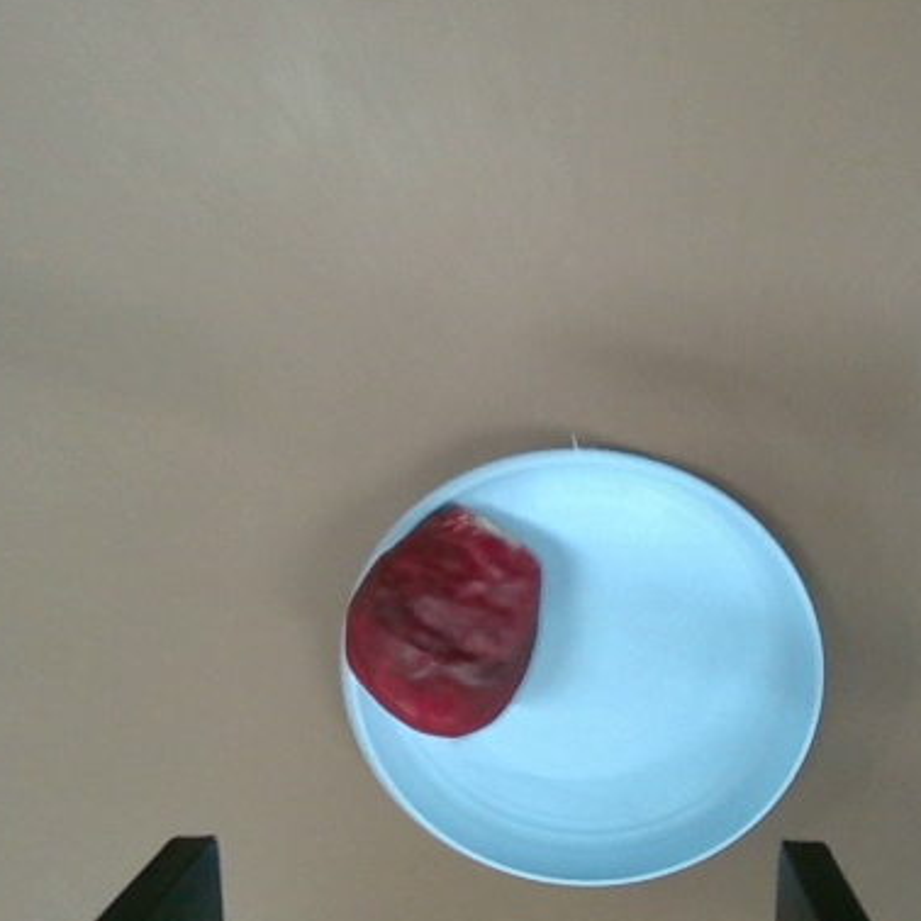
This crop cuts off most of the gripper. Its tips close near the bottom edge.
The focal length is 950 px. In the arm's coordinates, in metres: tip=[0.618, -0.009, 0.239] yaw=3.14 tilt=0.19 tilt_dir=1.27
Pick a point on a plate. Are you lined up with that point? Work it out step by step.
Plate: pixel (656, 729)
Where the gripper would land: (563, 538)
Gap right in the picture ≈ 0.038 m
Gap up in the picture ≈ -0.089 m
Picture right, in the arm's axes = (cos(yaw), sin(yaw)) = (cos(3.14), sin(3.14)) = (-1.000, 0.002)
Picture up, in the arm's axes = (-sin(yaw), cos(yaw)) = (-0.002, -1.000)
Move = gap right · picture right + gap up · picture up = 0.038 · (-1.000, 0.002) + (-0.089) · (-0.002, -1.000) = (-0.038, 0.089) m
Goal = tip + move = (0.618, -0.009) + (-0.038, 0.089) = (0.580, 0.080) m
Distance to move = √((-0.038)² + 0.089²) = 0.097 m
Lined up (within 0.02 m)? 0.097 ≥ 0.02, so no
